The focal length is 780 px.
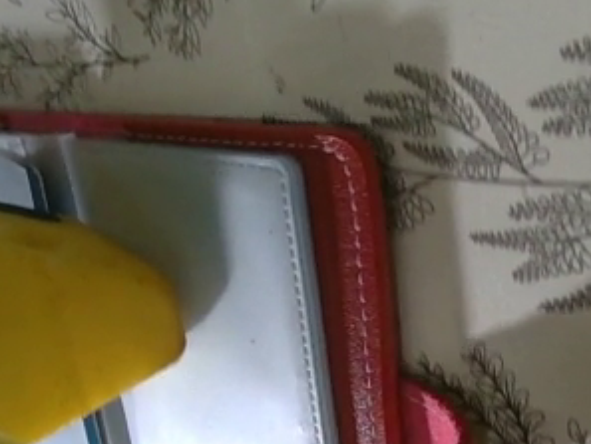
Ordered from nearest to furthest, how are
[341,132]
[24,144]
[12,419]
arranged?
[341,132] → [12,419] → [24,144]

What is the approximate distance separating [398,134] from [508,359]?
37 millimetres

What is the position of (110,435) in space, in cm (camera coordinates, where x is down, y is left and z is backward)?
(4.8, 4.1, -18.0)

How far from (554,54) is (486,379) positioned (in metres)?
0.05

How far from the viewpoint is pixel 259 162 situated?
12.3cm

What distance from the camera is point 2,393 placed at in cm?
13.7

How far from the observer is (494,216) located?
0.11m

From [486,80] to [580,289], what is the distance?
3.1 centimetres

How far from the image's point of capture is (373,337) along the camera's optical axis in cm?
12.1

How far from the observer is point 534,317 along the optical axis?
0.350ft

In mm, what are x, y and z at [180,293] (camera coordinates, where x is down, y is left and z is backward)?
(13, 21, -146)

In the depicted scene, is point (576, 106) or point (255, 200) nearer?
point (576, 106)

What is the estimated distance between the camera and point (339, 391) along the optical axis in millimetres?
128

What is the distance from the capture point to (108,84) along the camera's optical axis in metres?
0.16

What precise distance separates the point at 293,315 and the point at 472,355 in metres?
0.03

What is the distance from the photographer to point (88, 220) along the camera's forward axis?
159 millimetres

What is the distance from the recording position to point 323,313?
0.413 ft

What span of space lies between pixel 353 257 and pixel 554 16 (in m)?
0.05

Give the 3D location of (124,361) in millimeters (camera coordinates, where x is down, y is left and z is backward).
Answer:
(24, 29, -140)

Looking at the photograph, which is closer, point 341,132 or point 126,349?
point 341,132

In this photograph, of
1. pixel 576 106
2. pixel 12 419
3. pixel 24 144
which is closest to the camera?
pixel 576 106

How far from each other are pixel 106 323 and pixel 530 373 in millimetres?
72
